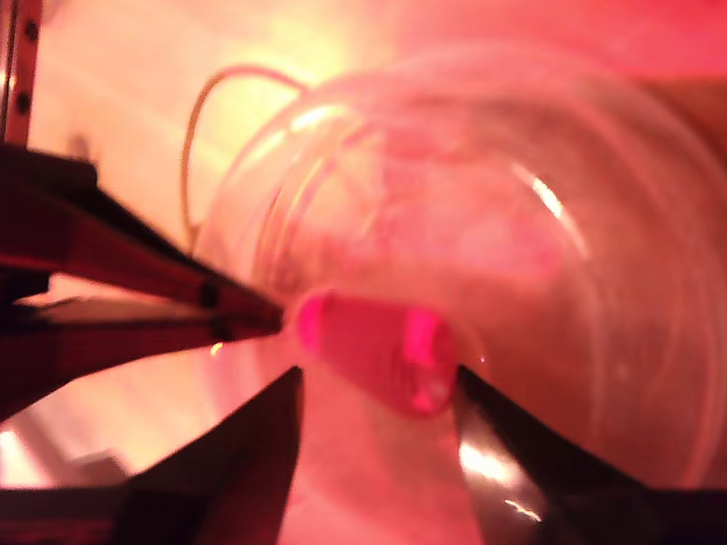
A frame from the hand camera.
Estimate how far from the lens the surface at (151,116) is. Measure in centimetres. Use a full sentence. By my estimate, the surface at (151,116) is 26.3 cm from the camera.
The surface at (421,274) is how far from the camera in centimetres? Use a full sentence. Seen from the camera, the surface at (421,274) lies at a depth of 19.0 cm.
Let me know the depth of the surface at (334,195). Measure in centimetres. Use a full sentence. The camera sees the surface at (334,195) at a depth of 20.8 cm.
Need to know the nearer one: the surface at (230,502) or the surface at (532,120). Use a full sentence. Checking the surface at (230,502) against the surface at (532,120), the one with less depth is the surface at (230,502).
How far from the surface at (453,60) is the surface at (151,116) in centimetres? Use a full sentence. The direct distance between the surface at (151,116) and the surface at (453,60) works out to 15.9 cm.
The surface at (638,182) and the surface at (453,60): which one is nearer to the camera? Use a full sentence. Between the surface at (638,182) and the surface at (453,60), the lens is nearest to the surface at (638,182).
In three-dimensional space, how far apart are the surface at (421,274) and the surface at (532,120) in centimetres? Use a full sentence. Measured point to point, the surface at (421,274) and the surface at (532,120) are 6.3 cm apart.
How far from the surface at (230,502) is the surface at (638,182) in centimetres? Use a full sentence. The straight-line distance between the surface at (638,182) and the surface at (230,502) is 13.6 cm.
